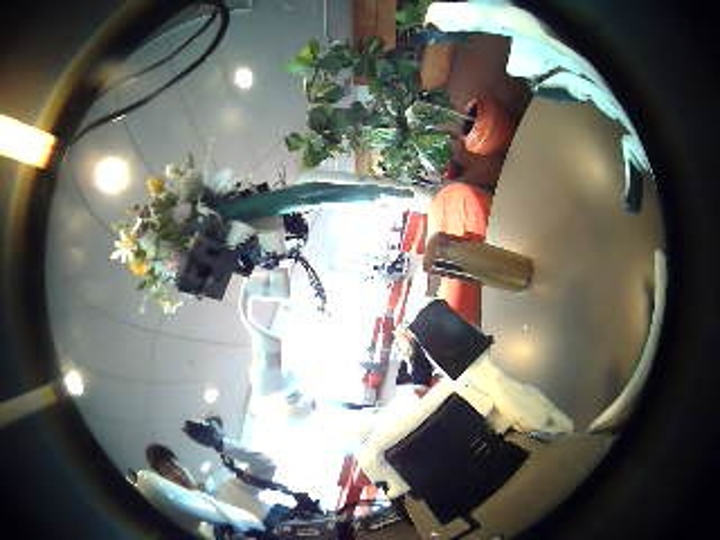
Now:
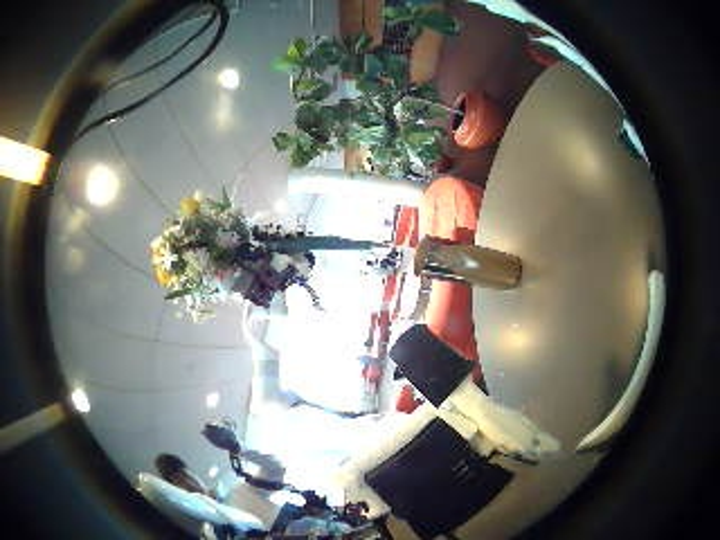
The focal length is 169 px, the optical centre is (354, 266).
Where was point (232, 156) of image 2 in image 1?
[244, 155]
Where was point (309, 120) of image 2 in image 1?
[322, 122]
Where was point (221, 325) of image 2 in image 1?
[222, 322]
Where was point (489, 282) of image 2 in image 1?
[499, 281]
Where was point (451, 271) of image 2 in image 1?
[461, 268]
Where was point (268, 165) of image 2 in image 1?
[280, 166]
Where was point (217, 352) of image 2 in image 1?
[218, 348]
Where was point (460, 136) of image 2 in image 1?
[470, 141]
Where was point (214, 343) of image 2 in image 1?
[217, 339]
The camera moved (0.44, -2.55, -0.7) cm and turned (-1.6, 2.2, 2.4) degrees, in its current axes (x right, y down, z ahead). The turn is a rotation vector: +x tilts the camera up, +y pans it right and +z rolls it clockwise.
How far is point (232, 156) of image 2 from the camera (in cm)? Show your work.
Match in image 1: (244, 155)
Lens distortion: too large to triangulate
Depth by eye ≈ 168.4 cm
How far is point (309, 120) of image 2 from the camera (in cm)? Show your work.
Match in image 1: (322, 122)
Lens distortion: too large to triangulate
Depth by eye ≈ 111.3 cm
